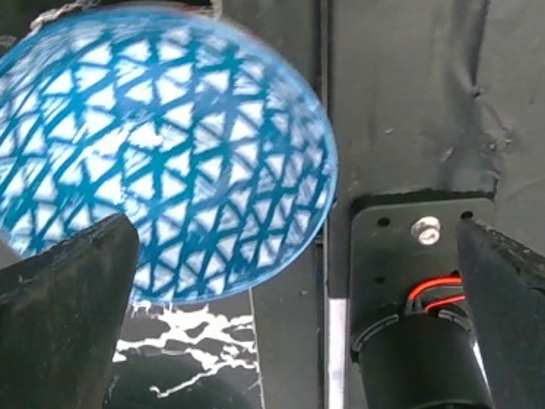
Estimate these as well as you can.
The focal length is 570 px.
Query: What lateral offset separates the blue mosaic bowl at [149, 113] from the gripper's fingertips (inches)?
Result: left by 2.4 in
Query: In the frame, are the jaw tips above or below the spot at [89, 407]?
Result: above
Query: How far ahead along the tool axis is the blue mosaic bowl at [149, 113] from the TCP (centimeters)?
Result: 7.3 cm
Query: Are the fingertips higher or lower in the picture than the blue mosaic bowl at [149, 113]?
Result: lower
